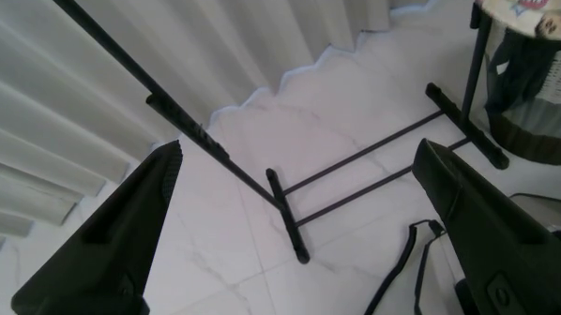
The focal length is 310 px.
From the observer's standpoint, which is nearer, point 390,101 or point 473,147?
point 473,147

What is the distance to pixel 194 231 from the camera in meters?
1.31

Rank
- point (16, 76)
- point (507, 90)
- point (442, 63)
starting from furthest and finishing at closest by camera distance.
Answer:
1. point (442, 63)
2. point (16, 76)
3. point (507, 90)

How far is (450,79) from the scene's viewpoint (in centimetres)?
121.6

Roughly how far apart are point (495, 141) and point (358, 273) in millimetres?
641

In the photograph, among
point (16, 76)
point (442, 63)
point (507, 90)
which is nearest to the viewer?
point (507, 90)

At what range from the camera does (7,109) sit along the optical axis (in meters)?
1.12

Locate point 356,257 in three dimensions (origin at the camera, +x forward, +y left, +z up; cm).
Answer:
(104.1, -25.4, -33.8)

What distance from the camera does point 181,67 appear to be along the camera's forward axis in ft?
4.27

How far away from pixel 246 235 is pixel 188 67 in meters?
0.75

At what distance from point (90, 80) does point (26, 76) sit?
20.1 centimetres

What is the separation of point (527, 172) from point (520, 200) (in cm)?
33.7

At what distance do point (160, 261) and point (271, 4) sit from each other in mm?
1159

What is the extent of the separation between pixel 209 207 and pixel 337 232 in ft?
1.87

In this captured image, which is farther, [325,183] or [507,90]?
[325,183]

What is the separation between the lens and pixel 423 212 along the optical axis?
3.342 ft

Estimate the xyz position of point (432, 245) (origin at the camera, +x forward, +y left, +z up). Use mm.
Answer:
(759, -374, -216)

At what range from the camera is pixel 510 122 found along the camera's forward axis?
0.90 m

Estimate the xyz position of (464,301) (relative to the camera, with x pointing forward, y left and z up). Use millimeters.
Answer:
(679, -406, -318)

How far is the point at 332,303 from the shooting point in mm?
1007

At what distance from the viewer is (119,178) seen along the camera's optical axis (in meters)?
1.56

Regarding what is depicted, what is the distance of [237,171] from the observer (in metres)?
0.86
